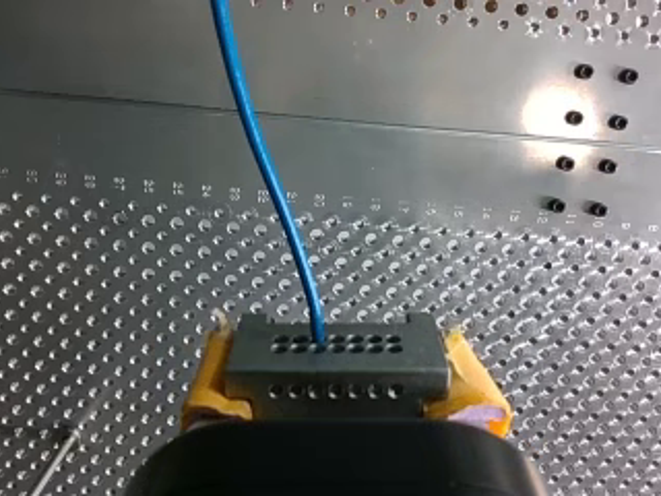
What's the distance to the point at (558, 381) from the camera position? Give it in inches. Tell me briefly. The point at (558, 381) sits about 19.0 inches away.
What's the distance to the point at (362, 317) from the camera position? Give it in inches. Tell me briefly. The point at (362, 317) sits about 18.3 inches away.
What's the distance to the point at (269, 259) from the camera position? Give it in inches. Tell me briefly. The point at (269, 259) sits about 17.8 inches away.
